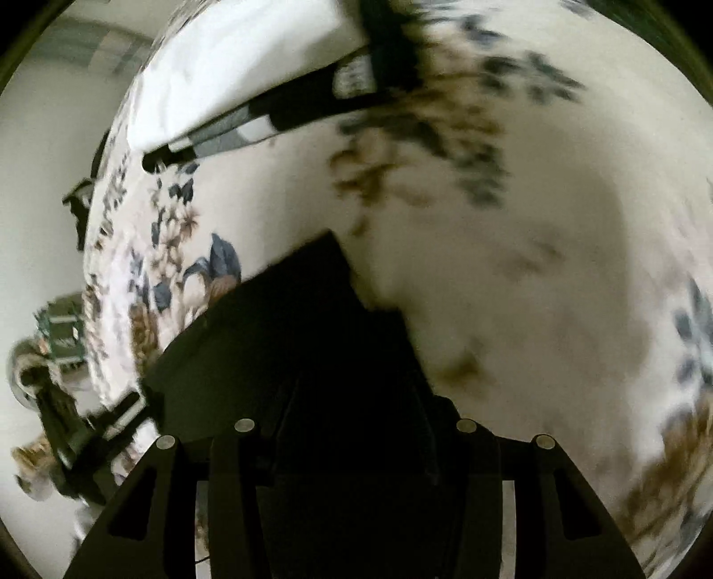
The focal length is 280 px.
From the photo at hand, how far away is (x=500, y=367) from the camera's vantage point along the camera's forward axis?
0.465 ft

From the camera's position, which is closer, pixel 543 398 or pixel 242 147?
pixel 543 398

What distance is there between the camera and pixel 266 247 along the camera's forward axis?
0.684ft

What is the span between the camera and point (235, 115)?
174mm

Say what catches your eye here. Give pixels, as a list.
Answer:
- white pillow [240,63]

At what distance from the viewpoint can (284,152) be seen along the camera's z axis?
0.200m

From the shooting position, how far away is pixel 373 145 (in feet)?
0.562

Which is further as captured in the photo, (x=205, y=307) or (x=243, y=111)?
(x=205, y=307)

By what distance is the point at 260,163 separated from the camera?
0.210m

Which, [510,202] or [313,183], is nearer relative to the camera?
[510,202]

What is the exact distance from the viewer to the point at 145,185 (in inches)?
11.77

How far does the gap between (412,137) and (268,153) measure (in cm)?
12.5

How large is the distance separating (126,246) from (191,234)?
22.3 cm

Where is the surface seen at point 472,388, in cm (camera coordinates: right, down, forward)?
(6.6, 5.3, 14.8)

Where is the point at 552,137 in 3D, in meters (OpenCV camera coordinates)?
(0.122, -0.102, 0.120)

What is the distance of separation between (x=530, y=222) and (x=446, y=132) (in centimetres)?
7.9

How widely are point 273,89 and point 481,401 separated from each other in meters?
0.259

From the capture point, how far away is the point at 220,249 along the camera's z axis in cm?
23.0
